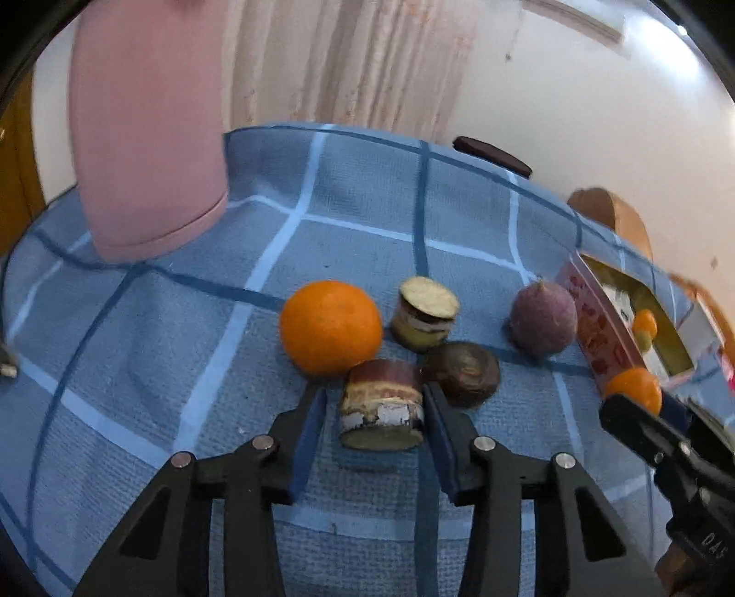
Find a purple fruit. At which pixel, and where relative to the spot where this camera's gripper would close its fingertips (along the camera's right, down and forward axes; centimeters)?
(543, 319), offset (10.5, -3.3, 1.8)

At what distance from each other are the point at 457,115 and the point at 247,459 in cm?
267.9

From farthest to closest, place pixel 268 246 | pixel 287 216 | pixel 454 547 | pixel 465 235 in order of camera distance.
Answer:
pixel 465 235, pixel 287 216, pixel 268 246, pixel 454 547

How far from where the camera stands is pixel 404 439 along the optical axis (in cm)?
9.8

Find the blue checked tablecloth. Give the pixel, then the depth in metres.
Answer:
(359, 221), 0.231 metres

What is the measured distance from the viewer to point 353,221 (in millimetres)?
230

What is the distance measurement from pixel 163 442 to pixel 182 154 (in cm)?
17.2

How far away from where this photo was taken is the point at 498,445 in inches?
2.93

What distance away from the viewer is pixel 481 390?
0.12 metres

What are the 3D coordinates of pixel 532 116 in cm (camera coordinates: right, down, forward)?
(131.6, -162.5, 158.5)

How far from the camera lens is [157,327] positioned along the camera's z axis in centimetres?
12.0

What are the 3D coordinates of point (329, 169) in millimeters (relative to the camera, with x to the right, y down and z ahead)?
(-37, -134, 232)

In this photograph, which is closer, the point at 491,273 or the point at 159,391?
the point at 159,391

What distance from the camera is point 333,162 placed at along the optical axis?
0.23 m

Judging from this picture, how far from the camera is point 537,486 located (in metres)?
0.06

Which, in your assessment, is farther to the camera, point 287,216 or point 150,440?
point 287,216

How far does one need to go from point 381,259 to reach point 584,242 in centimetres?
26.7

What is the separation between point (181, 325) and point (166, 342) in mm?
14

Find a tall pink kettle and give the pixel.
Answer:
(147, 129)

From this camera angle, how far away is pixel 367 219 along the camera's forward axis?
0.23 metres

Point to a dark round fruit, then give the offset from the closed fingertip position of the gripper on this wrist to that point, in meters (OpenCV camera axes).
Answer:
[462, 372], offset (0.042, -0.009, -0.009)
